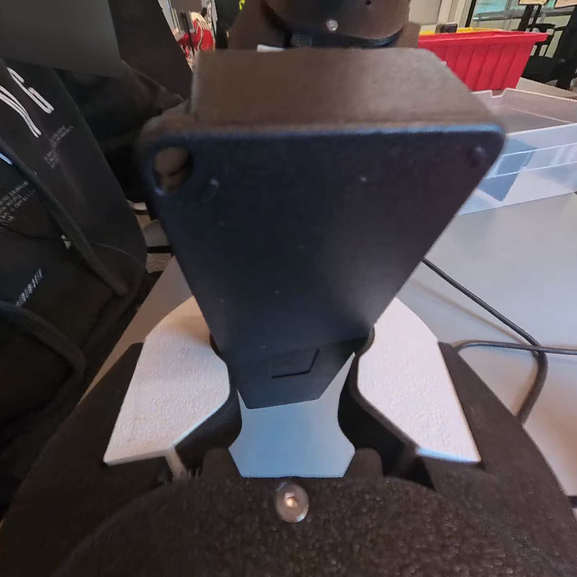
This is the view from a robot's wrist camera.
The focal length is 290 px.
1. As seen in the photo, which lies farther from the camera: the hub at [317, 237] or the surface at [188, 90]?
The farther one is the surface at [188, 90].
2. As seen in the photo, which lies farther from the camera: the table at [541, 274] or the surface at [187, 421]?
The farther one is the table at [541, 274].
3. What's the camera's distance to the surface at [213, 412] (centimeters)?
Around 6.7 centimeters.
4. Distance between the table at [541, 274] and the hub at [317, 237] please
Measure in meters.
About 0.361 meters, straight-line.
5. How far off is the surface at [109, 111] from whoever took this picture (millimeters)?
Depth: 323 millimeters.
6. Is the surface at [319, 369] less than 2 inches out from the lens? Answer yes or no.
no
